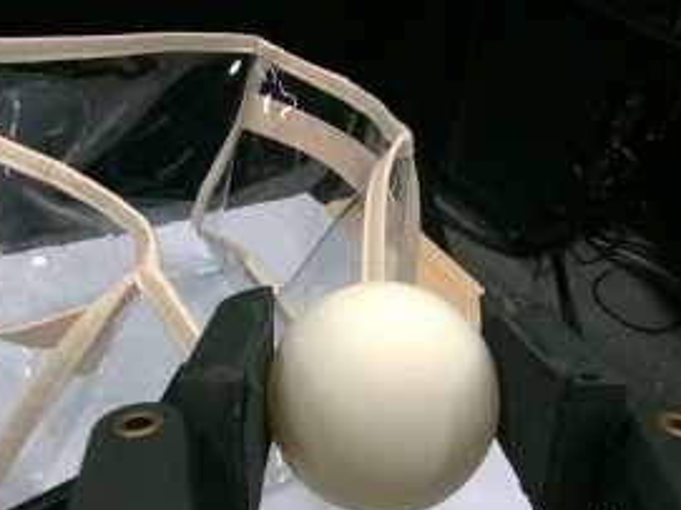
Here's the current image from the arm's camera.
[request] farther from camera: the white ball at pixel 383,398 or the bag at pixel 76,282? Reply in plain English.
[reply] Farther: the bag
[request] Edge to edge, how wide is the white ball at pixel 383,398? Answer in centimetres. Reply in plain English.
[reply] About 3.8 cm, judging by the image.
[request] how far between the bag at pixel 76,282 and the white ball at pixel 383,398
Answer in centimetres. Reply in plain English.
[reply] Close to 40.5 cm.
